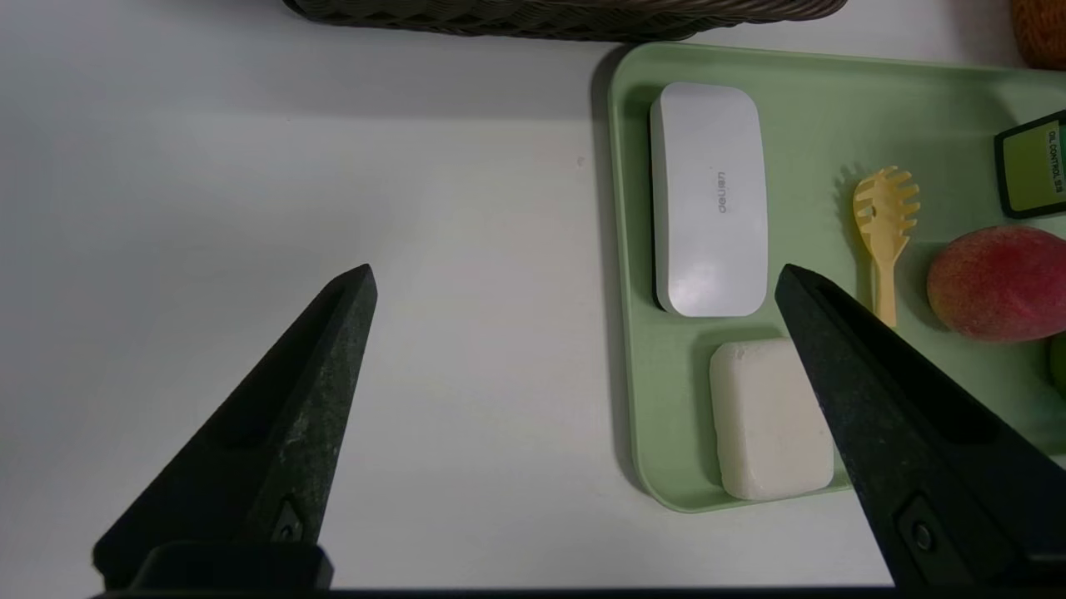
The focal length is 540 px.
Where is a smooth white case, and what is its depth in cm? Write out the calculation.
Location: (709, 173)
Edge pixels: (705, 85), (713, 316)
Apparent size = √((713 - 705)² + (316 - 85)²) = 231 px
Actual size ≈ 12.9 cm
Depth = focal length · actual size / apparent size = 540 · 12.9 / 231 = 30.2 cm
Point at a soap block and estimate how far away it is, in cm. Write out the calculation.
Location: (775, 439)
Edge pixels: (762, 340), (781, 497)
Apparent size = √((781 - 762)² + (497 - 340)²) = 158 px
Actual size ≈ 8.5 cm
Depth = focal length · actual size / apparent size = 540 · 8.5 / 158 = 29.1 cm
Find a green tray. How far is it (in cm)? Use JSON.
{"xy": [860, 115], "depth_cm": 35.6}
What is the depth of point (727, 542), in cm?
31.1
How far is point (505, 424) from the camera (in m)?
0.289
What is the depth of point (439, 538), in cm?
27.7
